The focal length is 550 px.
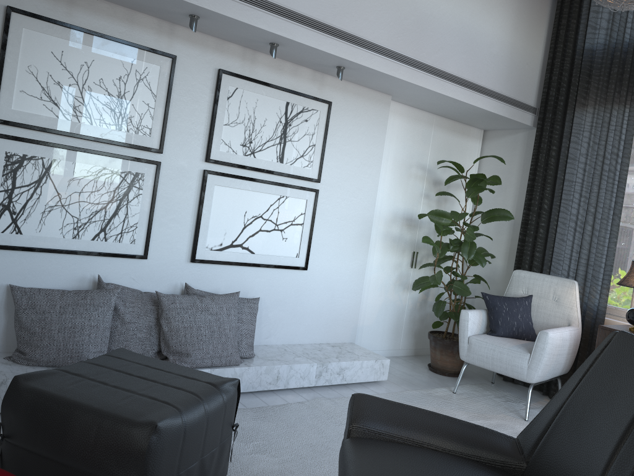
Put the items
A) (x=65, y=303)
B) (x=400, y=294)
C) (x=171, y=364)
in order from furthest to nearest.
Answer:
1. (x=400, y=294)
2. (x=65, y=303)
3. (x=171, y=364)

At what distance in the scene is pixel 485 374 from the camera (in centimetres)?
411

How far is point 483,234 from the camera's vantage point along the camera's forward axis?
4.06 metres

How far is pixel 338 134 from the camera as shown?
3579mm

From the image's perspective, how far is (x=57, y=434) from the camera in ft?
5.25

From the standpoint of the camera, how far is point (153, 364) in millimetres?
2041

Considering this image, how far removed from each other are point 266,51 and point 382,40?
686mm

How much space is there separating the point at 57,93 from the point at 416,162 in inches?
99.8

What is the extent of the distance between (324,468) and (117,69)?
2089 millimetres

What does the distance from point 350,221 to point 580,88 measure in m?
1.85

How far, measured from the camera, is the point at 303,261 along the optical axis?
3493mm

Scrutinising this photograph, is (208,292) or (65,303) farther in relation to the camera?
(208,292)

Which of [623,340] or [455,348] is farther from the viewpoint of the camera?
[455,348]

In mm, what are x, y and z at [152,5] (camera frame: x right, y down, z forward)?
(-794, -1017, 2650)

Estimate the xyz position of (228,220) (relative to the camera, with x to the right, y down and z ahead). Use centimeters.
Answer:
(-51, 3, 316)

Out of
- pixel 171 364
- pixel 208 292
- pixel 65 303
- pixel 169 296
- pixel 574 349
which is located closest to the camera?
pixel 171 364

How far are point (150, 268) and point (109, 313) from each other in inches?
15.4

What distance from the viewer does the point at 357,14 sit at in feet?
10.2

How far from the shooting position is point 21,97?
250cm

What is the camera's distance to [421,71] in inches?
135

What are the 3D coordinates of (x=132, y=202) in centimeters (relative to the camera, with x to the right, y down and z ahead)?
(-95, -7, 284)

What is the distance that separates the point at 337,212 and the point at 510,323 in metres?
1.31

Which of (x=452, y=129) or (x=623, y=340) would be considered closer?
(x=623, y=340)
